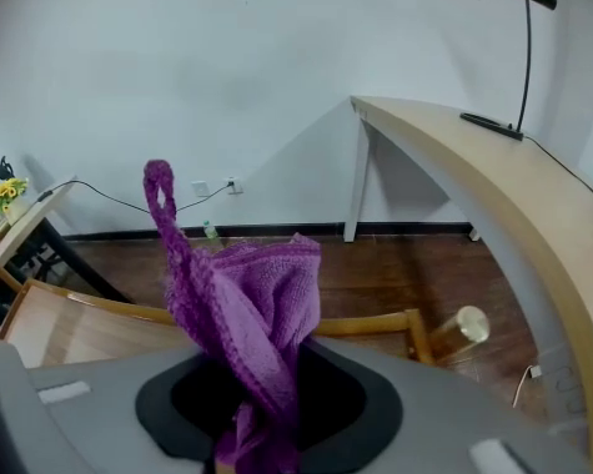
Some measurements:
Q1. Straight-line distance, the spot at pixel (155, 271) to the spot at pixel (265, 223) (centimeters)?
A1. approx 81.2 cm

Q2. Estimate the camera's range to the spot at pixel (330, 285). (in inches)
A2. Maybe 36.2 in.

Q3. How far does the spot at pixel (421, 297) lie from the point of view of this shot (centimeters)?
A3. 82.5 cm.

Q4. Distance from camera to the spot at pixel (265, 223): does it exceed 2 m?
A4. no

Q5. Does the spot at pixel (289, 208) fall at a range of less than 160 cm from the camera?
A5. yes

